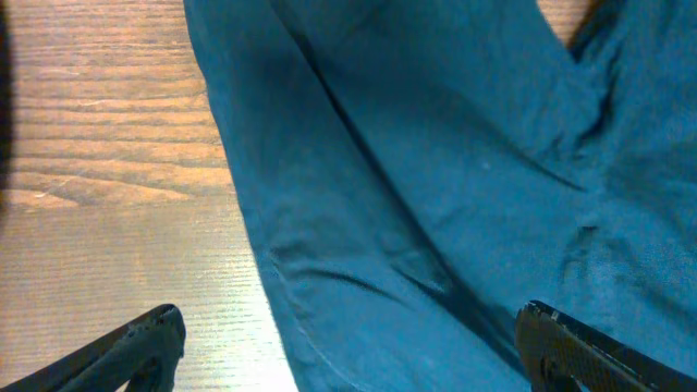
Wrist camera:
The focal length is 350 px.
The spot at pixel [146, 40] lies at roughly 23.9cm from the camera.
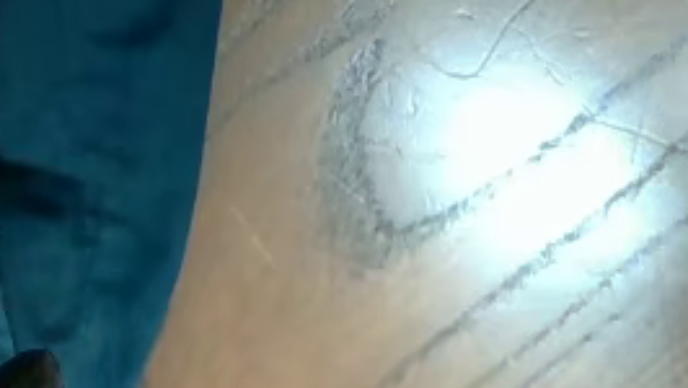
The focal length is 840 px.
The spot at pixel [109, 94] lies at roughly 19.1cm from the camera.
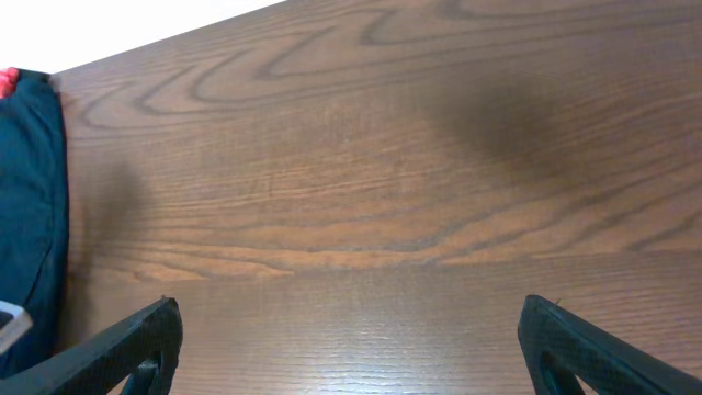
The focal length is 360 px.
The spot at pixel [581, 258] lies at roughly 27.9cm from the camera.
